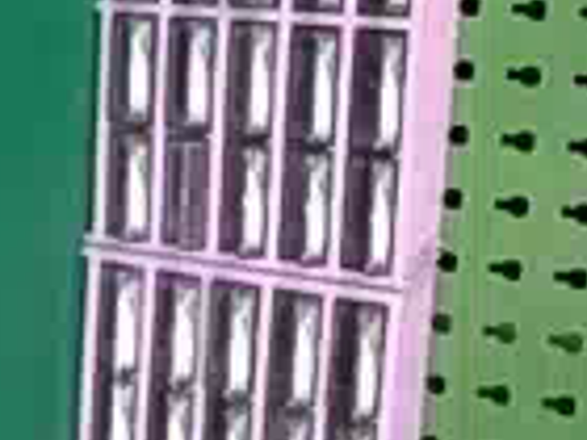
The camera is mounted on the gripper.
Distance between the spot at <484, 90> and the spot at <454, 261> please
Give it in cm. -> 14.0 centimeters
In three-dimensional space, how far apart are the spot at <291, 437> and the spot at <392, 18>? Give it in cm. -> 27.5 centimeters
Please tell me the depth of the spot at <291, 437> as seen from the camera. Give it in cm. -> 59.9 centimeters
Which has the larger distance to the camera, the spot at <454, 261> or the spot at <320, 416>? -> the spot at <454, 261>
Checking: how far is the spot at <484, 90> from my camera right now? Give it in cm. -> 68.3 centimeters
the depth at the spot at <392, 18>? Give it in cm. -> 54.4 centimeters
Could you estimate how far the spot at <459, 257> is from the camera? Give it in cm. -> 71.0 centimeters
